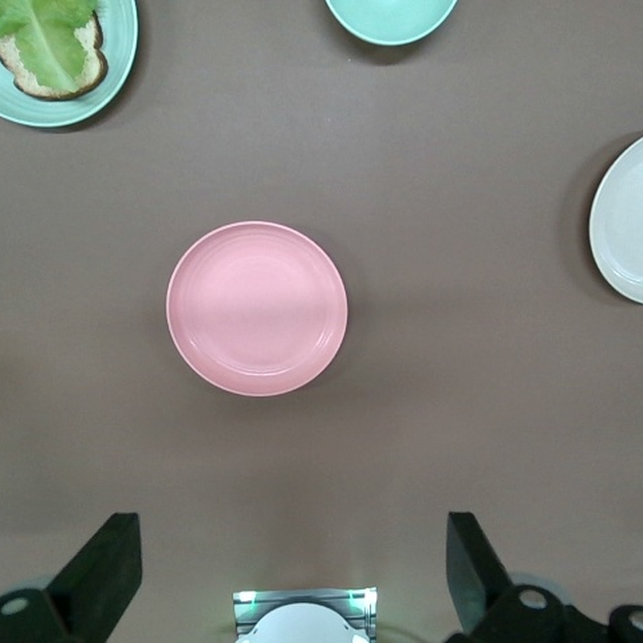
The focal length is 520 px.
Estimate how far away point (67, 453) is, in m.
0.638
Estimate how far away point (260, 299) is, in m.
0.592
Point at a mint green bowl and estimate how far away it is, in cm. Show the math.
Location: (375, 20)
Edges: (340, 22), (442, 22)
Span in the image = 442 - 340 = 102 px
Actual span ~ 9.4 cm
Distance = focal length * actual span / span in the image = 520 * 9.4 / 102 = 47.9 cm
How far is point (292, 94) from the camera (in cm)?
53.6
